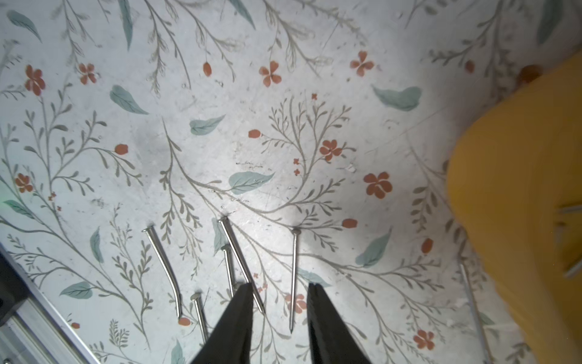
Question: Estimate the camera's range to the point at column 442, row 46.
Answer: 11.3 cm.

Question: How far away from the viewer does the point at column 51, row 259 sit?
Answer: 17.0 cm.

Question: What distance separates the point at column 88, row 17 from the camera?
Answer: 13.9 cm.

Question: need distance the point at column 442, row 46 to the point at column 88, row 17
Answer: 22.6 cm.

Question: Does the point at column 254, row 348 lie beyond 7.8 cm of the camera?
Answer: Yes.

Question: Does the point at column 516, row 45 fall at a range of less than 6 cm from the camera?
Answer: No.

